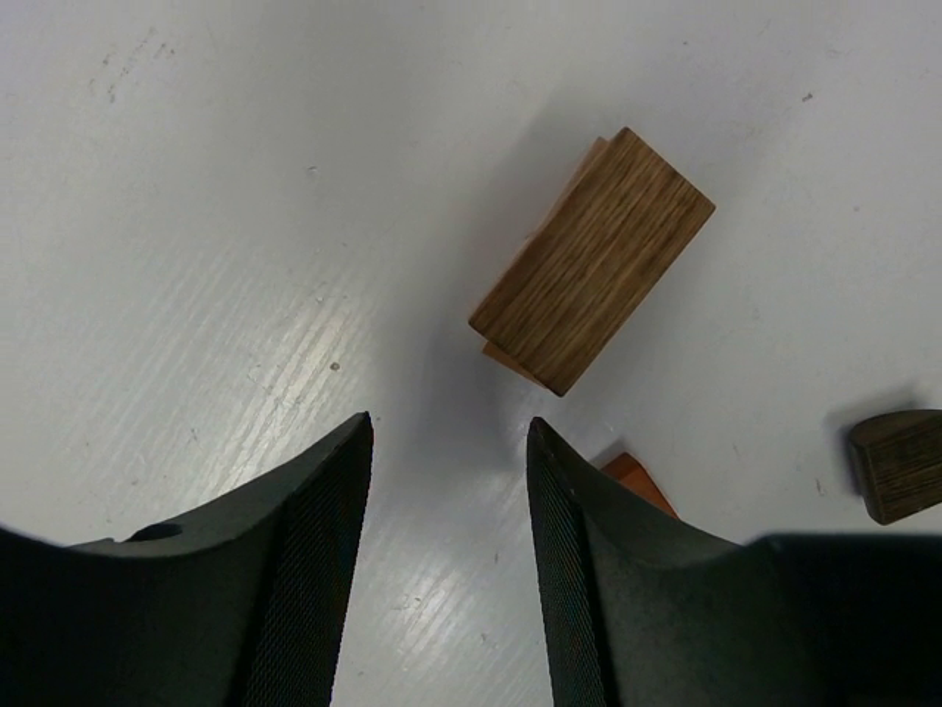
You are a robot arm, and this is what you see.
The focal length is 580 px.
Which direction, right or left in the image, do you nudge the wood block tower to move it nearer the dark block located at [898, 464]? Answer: Right.
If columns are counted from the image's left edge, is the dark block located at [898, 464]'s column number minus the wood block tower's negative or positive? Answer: Positive.
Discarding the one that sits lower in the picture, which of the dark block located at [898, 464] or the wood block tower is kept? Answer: The wood block tower.
